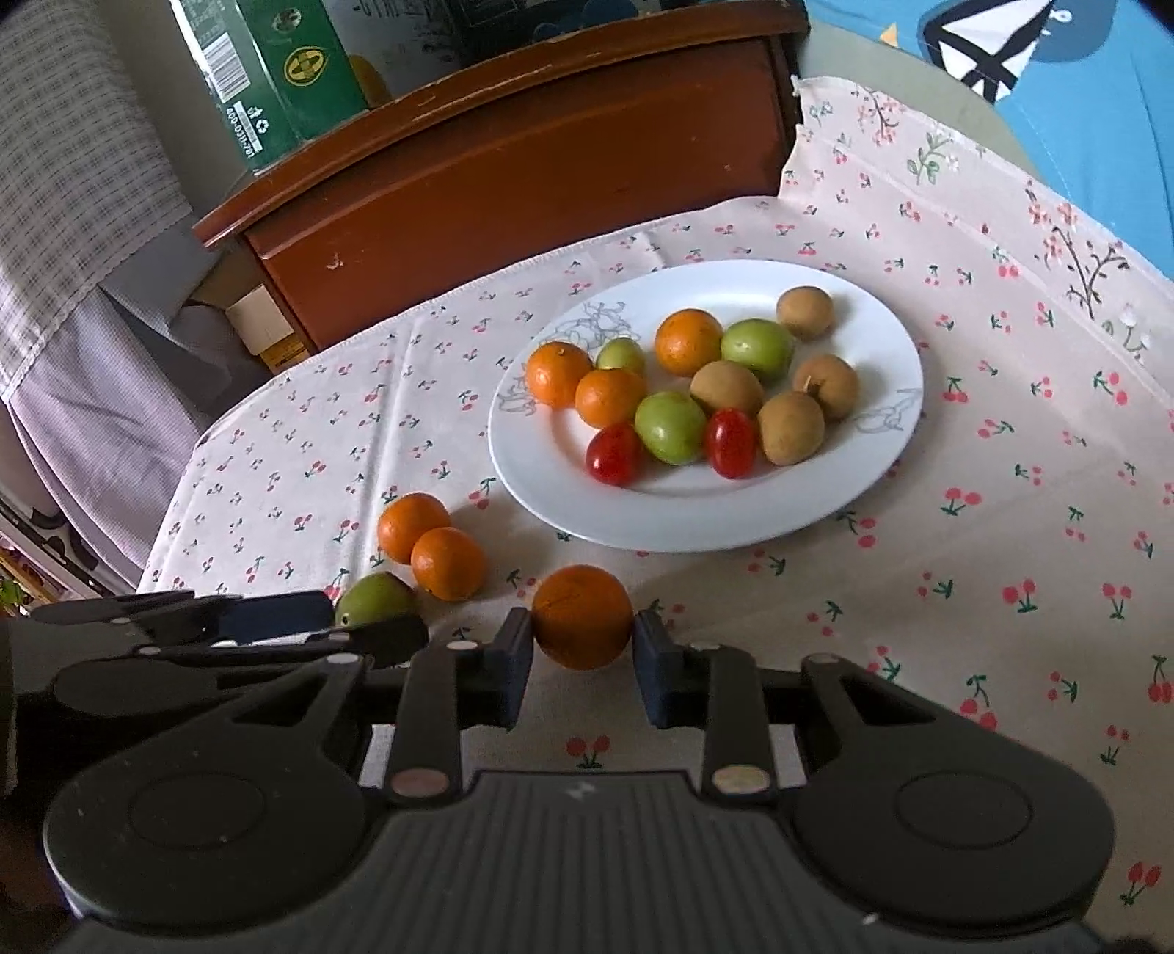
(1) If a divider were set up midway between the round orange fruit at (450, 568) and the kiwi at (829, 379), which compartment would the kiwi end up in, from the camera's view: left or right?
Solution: right
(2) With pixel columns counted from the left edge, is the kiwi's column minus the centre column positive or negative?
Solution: positive
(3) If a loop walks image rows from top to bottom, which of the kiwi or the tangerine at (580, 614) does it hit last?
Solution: the tangerine
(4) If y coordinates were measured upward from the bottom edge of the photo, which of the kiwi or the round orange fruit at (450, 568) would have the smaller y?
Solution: the round orange fruit
